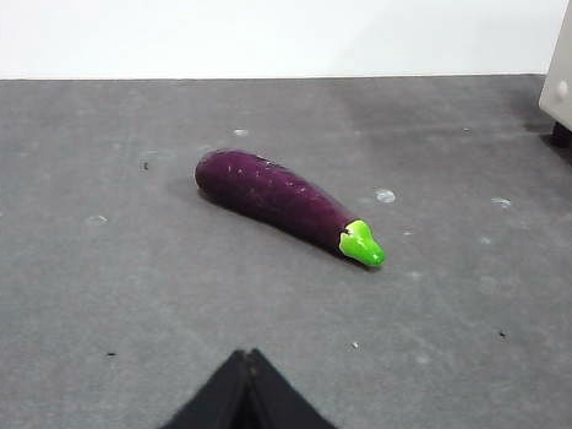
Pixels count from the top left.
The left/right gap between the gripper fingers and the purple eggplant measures 29 mm to the right.
